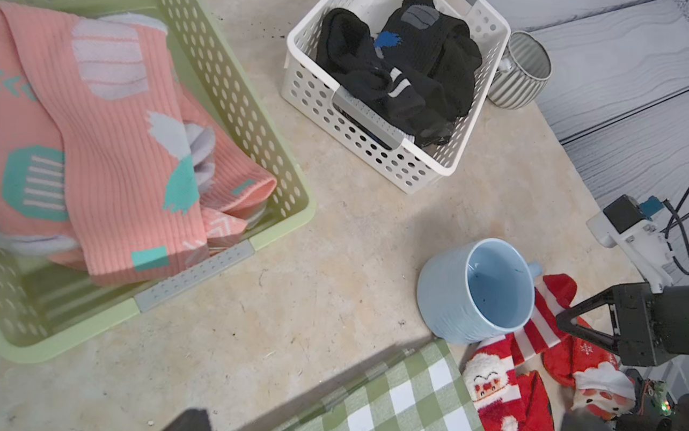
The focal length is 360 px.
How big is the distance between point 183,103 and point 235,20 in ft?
0.479

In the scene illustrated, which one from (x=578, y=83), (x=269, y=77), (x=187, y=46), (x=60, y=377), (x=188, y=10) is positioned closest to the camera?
(x=60, y=377)

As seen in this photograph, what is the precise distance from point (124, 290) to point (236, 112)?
6.75 inches

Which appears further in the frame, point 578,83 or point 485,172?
point 578,83

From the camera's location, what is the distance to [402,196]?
0.441 m

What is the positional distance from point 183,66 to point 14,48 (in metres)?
0.147

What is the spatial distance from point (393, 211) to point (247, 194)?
18.4 centimetres

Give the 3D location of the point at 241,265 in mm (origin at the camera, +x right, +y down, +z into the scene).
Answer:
(-94, 45, 346)

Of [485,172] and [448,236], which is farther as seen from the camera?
[485,172]

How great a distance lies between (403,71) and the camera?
402mm

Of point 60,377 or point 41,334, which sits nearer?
point 41,334

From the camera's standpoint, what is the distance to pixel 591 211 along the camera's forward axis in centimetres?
57.8

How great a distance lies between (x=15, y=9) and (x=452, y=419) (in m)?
0.462

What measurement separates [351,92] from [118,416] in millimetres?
312

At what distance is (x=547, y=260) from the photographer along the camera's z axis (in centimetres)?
50.2

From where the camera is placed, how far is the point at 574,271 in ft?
1.689

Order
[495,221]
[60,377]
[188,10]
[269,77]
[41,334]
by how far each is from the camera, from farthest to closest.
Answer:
[495,221] > [269,77] > [188,10] > [60,377] > [41,334]

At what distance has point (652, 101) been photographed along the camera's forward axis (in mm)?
529

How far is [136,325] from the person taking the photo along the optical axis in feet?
1.003

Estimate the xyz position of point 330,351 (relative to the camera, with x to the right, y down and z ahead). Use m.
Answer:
(-0.011, 0.123, 0.352)

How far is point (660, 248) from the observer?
31.2cm

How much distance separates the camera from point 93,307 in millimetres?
297

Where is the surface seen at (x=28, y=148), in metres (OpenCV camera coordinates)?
(-0.208, -0.041, 0.258)
